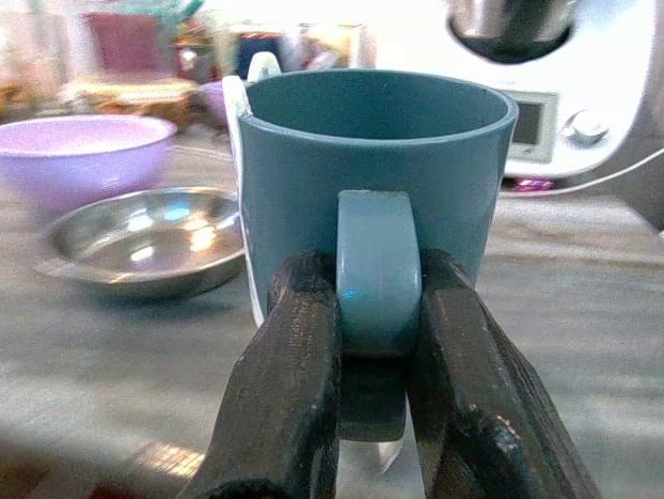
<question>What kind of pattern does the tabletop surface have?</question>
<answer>Greyish, wood-like streaks</answer>
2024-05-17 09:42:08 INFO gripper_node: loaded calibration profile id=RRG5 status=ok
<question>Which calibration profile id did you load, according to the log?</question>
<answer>RRG5</answer>
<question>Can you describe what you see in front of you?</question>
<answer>My dark gripper fingers are closed around the handle of a teal mug, with something white just behind it on the left. On the table to the left are a shiny metal dish and a light purple bowl. A white appliance with a small screen and a knob stands in the background on the right, and the rest of the background is blurry clutter.</answer>
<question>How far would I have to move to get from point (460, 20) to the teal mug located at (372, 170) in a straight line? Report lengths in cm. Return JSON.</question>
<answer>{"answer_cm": 55}</answer>
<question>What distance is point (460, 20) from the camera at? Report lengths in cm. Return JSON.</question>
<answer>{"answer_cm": 54}</answer>
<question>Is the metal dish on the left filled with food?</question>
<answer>No, the metal dish is empty.</answer>
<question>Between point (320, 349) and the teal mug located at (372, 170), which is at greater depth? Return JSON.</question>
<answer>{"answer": "teal mug located at (372, 170)"}</answer>
